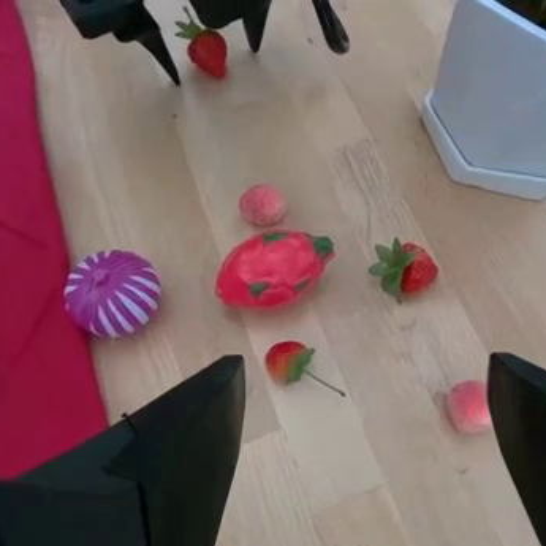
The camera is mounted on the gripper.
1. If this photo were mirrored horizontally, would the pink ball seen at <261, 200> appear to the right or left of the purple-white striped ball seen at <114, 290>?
left
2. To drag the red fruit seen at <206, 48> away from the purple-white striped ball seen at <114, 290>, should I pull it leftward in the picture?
no
